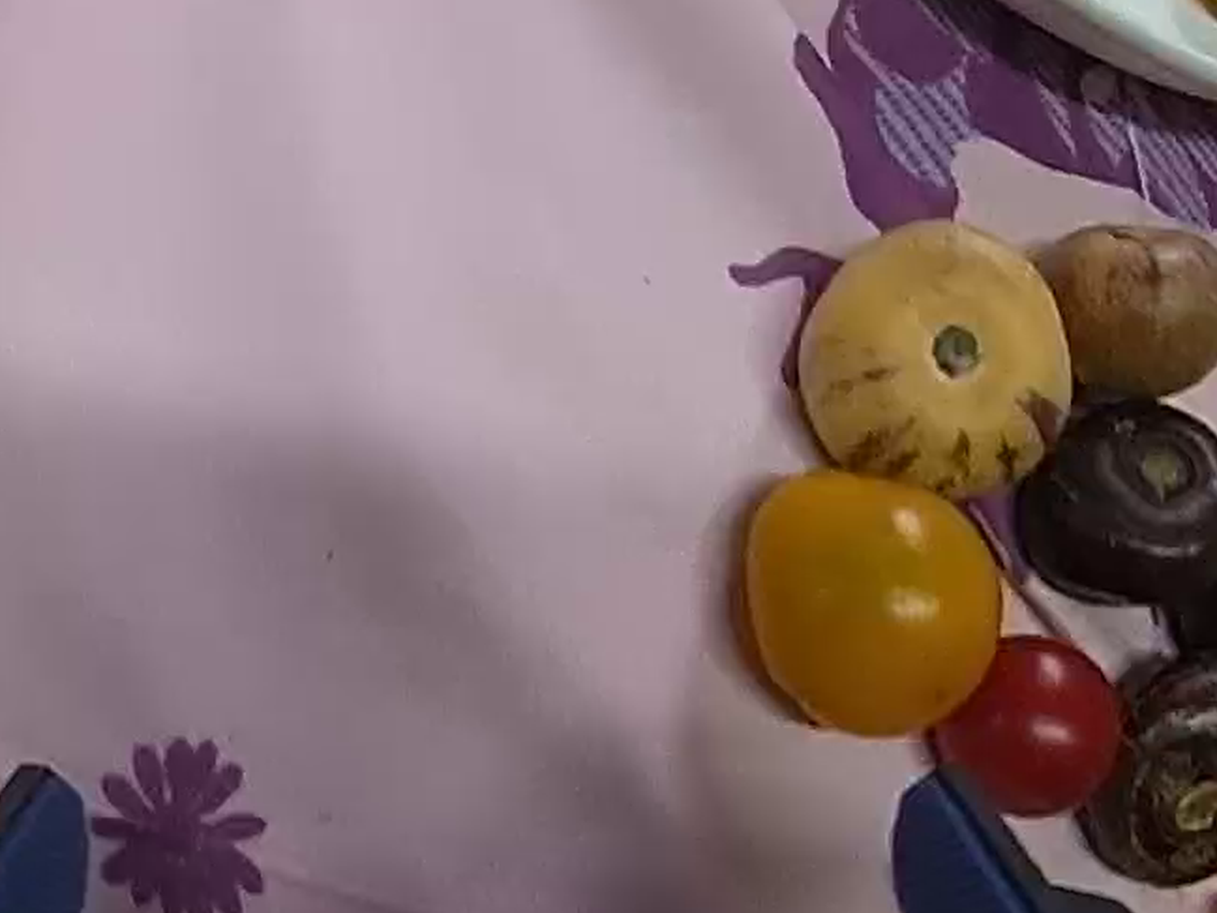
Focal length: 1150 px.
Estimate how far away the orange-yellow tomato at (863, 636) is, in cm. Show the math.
Physical span: about 3.8 cm
Opposite edges: (848, 731), (890, 479)
Span in pixels = sqrt((890 - 848)^2 + (731 - 479)^2) = 255 px
Distance from the camera = focal length * physical span / span in pixels = 1150 * 3.8 / 255 = 17.1 cm
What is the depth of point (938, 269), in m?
0.173
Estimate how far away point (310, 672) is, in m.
0.166
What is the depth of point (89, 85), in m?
0.184
